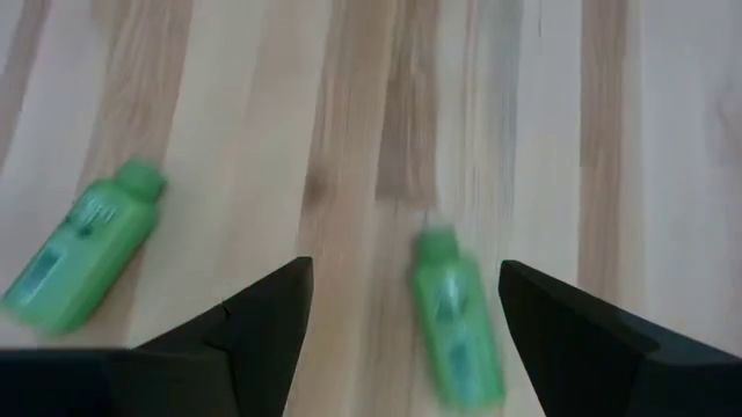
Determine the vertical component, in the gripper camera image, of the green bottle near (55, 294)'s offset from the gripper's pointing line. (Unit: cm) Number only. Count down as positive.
5.0
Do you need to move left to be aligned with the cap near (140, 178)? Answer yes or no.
yes
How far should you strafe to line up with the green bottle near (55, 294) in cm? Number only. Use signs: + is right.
-17.0
